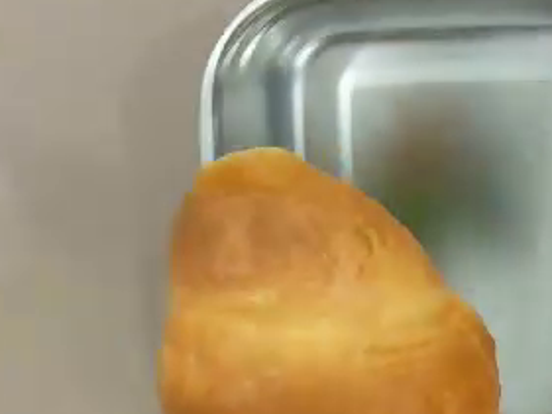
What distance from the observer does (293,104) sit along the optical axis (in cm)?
21.0

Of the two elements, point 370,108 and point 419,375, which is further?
point 370,108

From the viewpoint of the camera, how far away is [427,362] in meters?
0.079

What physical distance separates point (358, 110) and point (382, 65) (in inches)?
0.61

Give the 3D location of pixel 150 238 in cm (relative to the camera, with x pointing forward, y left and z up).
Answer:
(23.8, 4.3, -1.0)

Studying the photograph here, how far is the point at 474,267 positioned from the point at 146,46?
0.413 ft

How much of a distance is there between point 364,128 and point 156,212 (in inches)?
2.95

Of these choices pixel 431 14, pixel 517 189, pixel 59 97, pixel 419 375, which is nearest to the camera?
pixel 419 375

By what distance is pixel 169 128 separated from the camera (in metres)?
0.227

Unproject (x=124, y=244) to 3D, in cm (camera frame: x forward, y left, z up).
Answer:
(24.0, 5.2, -1.2)

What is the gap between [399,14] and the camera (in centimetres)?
18.6

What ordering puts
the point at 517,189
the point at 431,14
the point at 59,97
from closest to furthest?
the point at 431,14 < the point at 517,189 < the point at 59,97

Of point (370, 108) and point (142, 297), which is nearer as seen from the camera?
point (370, 108)

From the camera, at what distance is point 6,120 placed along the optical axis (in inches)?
9.39

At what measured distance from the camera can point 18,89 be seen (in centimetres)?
23.5

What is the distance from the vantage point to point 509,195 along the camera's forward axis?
20.8 cm

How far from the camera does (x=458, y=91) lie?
0.203 m

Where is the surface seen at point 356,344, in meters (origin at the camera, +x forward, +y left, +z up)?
(0.079, -0.009, -0.015)

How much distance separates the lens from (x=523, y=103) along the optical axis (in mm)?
200

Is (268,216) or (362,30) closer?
(268,216)

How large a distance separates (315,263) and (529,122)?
0.142 m
